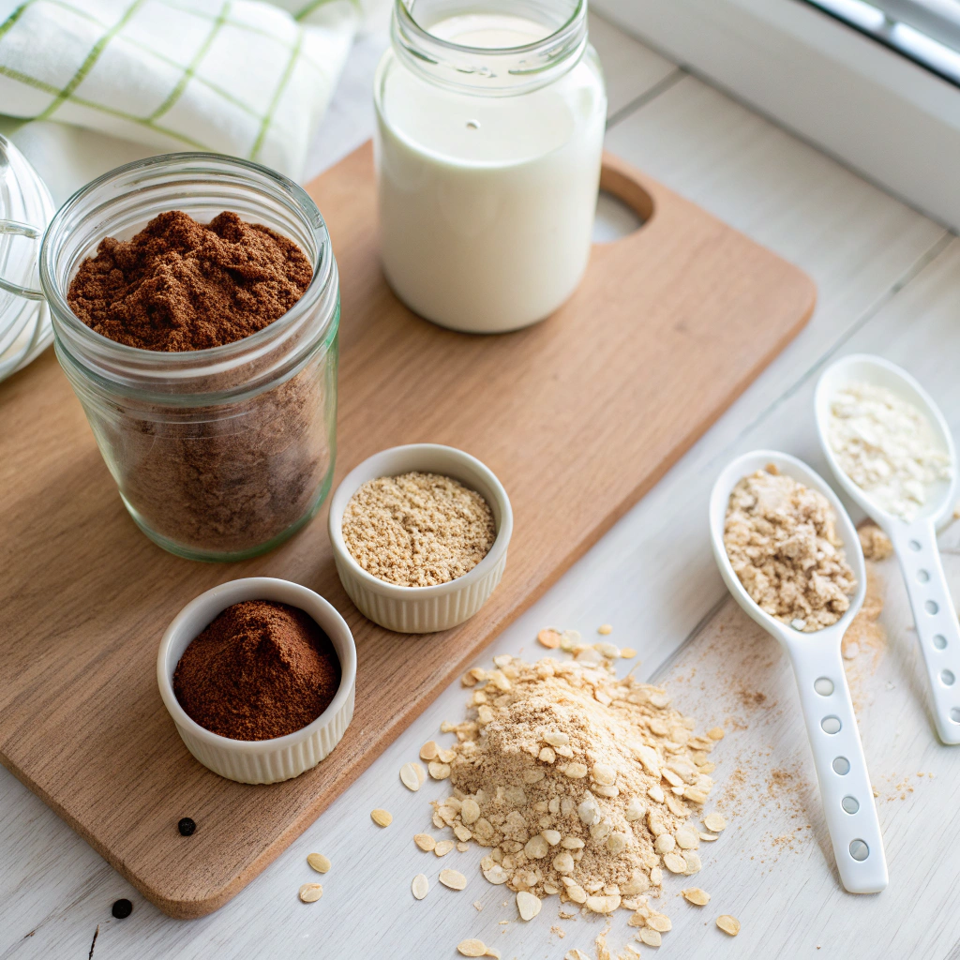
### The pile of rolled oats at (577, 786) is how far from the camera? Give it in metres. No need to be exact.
~0.48 metres.

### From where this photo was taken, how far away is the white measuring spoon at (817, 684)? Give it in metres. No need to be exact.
~0.51 metres.

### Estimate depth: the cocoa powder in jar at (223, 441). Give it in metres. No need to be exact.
~0.47 metres.

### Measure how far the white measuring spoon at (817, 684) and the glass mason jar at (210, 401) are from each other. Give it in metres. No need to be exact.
~0.22 metres.

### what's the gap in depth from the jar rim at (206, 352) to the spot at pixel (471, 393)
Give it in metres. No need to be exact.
~0.13 metres.

